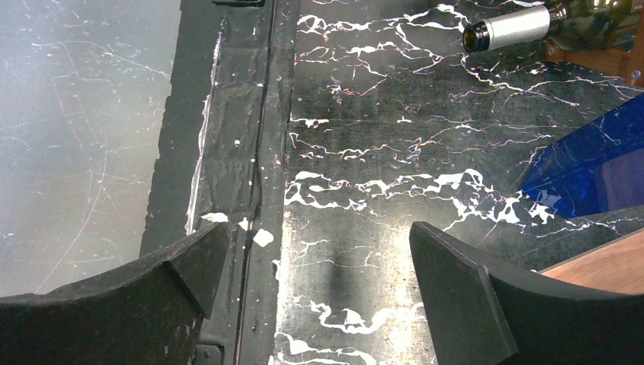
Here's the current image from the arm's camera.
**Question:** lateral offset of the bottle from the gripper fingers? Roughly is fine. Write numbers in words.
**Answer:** Twenty-four centimetres right

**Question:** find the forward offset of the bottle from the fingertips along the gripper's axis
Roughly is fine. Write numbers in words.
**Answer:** Twenty-one centimetres

